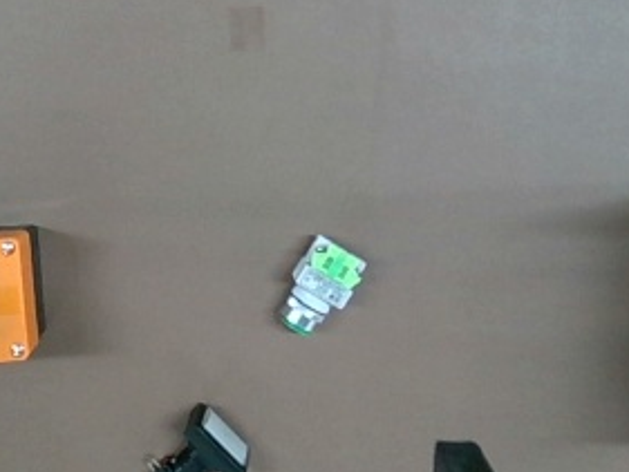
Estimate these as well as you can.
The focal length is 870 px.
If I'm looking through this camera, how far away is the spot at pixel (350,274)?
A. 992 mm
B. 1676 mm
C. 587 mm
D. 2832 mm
C
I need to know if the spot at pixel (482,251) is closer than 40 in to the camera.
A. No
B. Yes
B
